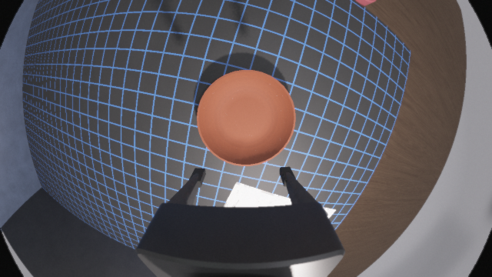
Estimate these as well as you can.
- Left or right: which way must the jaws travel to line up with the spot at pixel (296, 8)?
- Pretty sure it's right.
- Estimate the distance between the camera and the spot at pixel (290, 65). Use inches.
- It's roughly 9.9 in from the lens.
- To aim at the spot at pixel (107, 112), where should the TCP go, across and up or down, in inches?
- Approximately 11.5 in to the left and 1.7 in up.
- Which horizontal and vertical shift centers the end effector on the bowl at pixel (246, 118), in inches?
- Move 0.2 in to the right and 0.7 in up to align with the bowl.
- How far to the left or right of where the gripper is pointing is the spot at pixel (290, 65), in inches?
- 3.2 in to the right to line up with the spot at pixel (290, 65).
